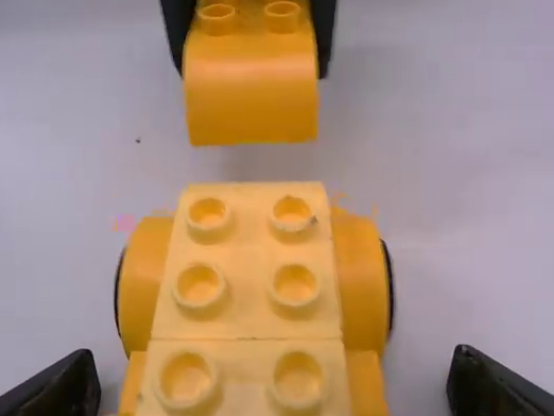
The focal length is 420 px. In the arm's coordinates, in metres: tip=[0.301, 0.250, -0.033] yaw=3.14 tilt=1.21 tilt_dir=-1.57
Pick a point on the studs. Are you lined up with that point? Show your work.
Studs: at (295, 286)
Spot straight below the gripper: (274, 371)
Gap right in the image ≈ 0.004 m
Gap up in the image ≈ 0.003 m
Image right, in the arm's axes = (cos(yaw), sin(yaw)) = (cos(3.14), sin(3.14)) = (-1.000, 0.002)
Image up, in the arm's axes = (-sin(yaw), cos(yaw)) = (-0.002, -1.000)
Move = gap right × image right + gap up × image up = 0.004 × (-1.000, 0.002) + 0.003 × (-0.002, -1.000) = (-0.004, -0.003) m
New position = tip + move = (0.301, 0.250) + (-0.004, -0.003) = (0.297, 0.247) m
Distance to move = √((-0.004)² + (-0.003)²) = 0.005 m
Lined up (within 0.02 m)? 0.005 < 0.02, so yes
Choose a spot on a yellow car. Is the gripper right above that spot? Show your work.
Yellow car: at (243, 321)
Spot straight below the gripper: (274, 371)
Gap right in the image ≈ -0.005 m
Gap up in the image ≈ -0.005 m, ignoring height (the point only appears above the landing spot because of the viewpoint)
Image right, in the arm's axes = (cos(yaw), sin(yaw)) = (cos(3.14), sin(3.14)) = (-1.000, 0.002)
Image up, in the arm's axes = (-sin(yaw), cos(yaw)) = (-0.002, -1.000)
Move = gap right × image right + gap up × image up = -0.005 × (-1.000, 0.002) + (-0.005) × (-0.002, -1.000) = (0.005, 0.005) m
New position = tip + move = (0.301, 0.250) + (0.005, 0.005) = (0.306, 0.255) m
Distance to move = √(0.005² + 0.005²) = 0.007 m
Lined up (within 0.02 m)? 0.007 < 0.02, so yes
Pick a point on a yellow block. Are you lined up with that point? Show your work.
Yellow block: at (252, 91)
Spot straight below the gripper: (274, 371)
Gap right in the image ≈ -0.005 m
Gap up in the image ≈ 0.052 m
Image right, in the arm's axes = (cos(yaw), sin(yaw)) = (cos(3.14), sin(3.14)) = (-1.000, 0.002)
Image up, in the arm's axes = (-sin(yaw), cos(yaw)) = (-0.002, -1.000)
Move = gap right × image right + gap up × image up = -0.005 × (-1.000, 0.002) + 0.052 × (-0.002, -1.000) = (0.005, -0.052) m
New position = tip + move = (0.301, 0.250) + (0.005, -0.052) = (0.306, 0.198) m
Distance to move = √(0.005² + (-0.052)²) = 0.052 m
Lined up (within 0.02 m)? 0.052 ≥ 0.02, so no
